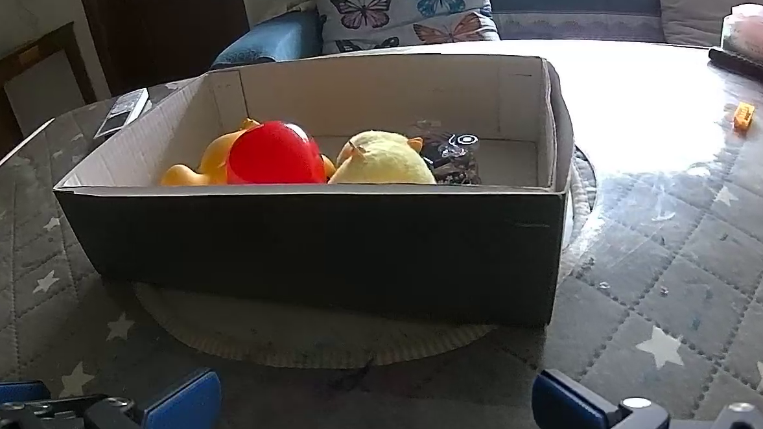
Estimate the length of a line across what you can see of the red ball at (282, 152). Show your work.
Physical span: about 4.8 cm
Opposite edges: (229, 152), (320, 152)
Apparent span = 320 - 229 = 91 px
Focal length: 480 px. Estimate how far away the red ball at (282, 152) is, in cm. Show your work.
Depth = focal length * physical span / apparent span = 480 * 4.8 / 91 = 25.3 cm
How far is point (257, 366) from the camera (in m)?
0.21
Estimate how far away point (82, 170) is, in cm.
26.4
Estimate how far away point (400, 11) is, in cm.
148.0
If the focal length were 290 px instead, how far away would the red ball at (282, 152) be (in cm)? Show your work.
Depth = focal length * physical span / apparent span = 290 * 4.8 / 91 = 15.3 cm
